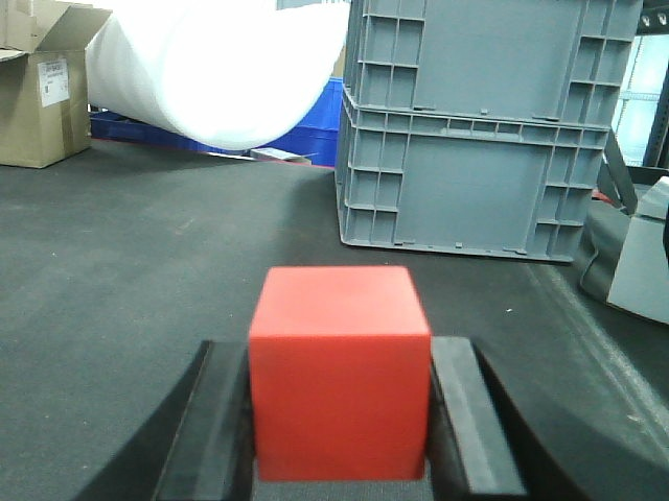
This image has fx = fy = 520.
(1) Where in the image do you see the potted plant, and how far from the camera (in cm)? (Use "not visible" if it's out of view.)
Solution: not visible
(2) Please give distance of point (653, 330) from the dark textured rubber mat near (125, 292). Report lengths in cm. Round it. Leave out the unit. (Use "not visible" if it's out of view.)
Solution: 70
(3) From where the camera sits, does the large white roll near (220, 68) lie nearer than point (594, 125)? (Y/N)
(Use "not visible" if it's out of view.)
Solution: N
(4) Measure point (464, 246) to point (514, 96), straight line. Report lengths in cm. Round it. Leave out the unit.
Solution: 26
(5) Where in the image can you see a grey ribbed plastic crate? (Use "not visible" if it's out of view.)
Solution: (481, 136)
(6) Please verify whether the lens is less than 60 centimetres from point (470, 70). (Y/N)
Solution: N
